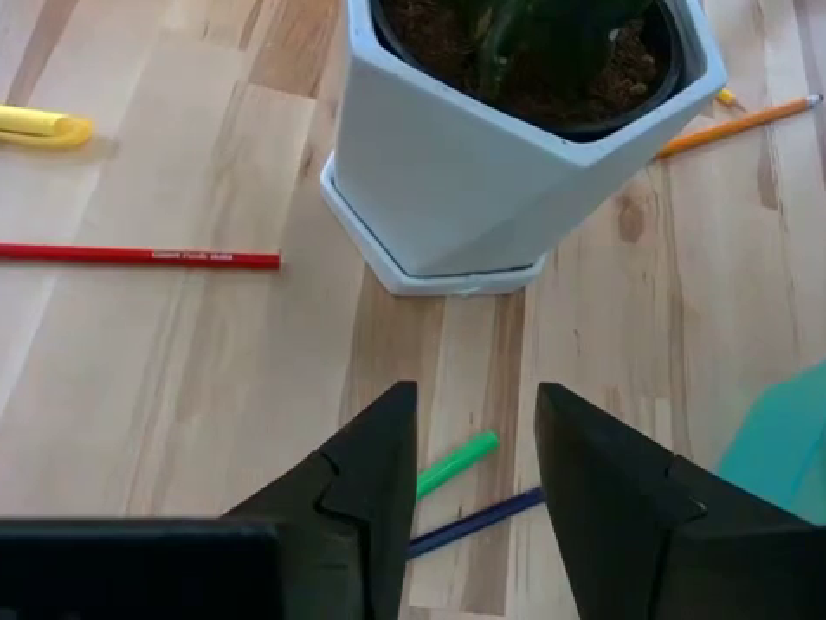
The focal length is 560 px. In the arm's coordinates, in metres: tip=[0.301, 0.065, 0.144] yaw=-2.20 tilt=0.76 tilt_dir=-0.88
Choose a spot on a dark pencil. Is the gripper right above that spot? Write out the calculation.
Dark pencil: pixel (475, 520)
Going straight down, the gripper lands at: (379, 485)
Offset right in the image ≈ 0.044 m
Offset up in the image ≈ -0.015 m
Image right, in the arm's axes = (cos(yaw), sin(yaw)) = (cos(-2.20), sin(-2.20)) = (-0.589, -0.808)
Image up, in the arm's axes = (-sin(yaw), cos(yaw)) = (0.808, -0.589)
Move = offset right * image right + offset up * image up = 0.044 * (-0.589, -0.808) + (-0.015) * (0.808, -0.589) = (-0.038, -0.027) m
Target = tip + move = (0.301, 0.065) + (-0.038, -0.027) = (0.263, 0.038) m
Length of the move = sqrt((-0.038)^2 + (-0.027)^2) = 0.047 m
Lined up (within 0.02 m)? 0.047 >= 0.02, so no
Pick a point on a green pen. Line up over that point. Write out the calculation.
Green pen: pixel (454, 465)
Going straight down, the gripper lands at: (379, 485)
Offset right in the image ≈ 0.034 m
Offset up in the image ≈ 0.009 m
Image right, in the arm's axes = (cos(yaw), sin(yaw)) = (cos(-2.20), sin(-2.20)) = (-0.589, -0.808)
Image up, in the arm's axes = (-sin(yaw), cos(yaw)) = (0.808, -0.589)
Move = offset right * image right + offset up * image up = 0.034 * (-0.589, -0.808) + 0.009 * (0.808, -0.589) = (-0.013, -0.033) m
Target = tip + move = (0.301, 0.065) + (-0.013, -0.033) = (0.288, 0.032) m
Length of the move = sqrt((-0.013)^2 + (-0.033)^2) = 0.035 m
Lined up already (within 0.02 m)? 0.035 >= 0.02, so no
